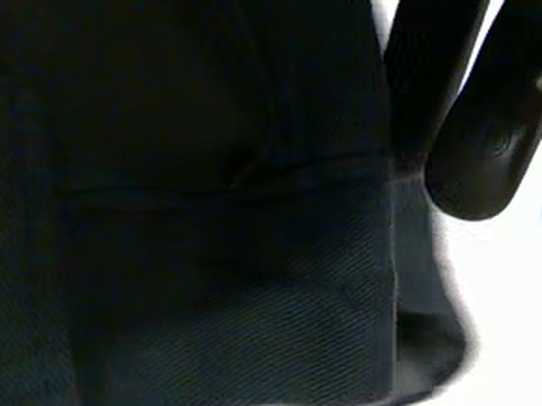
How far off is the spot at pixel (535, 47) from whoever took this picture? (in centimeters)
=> The spot at pixel (535, 47) sits about 11.8 centimeters away.
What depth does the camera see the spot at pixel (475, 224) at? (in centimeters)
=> It's about 37.1 centimeters away.
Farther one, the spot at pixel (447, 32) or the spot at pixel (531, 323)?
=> The spot at pixel (531, 323) is the more distant one.
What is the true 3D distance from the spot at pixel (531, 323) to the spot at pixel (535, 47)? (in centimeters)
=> That's roughly 27.8 centimeters.
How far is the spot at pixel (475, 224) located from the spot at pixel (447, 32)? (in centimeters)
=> Around 25.8 centimeters, point to point.
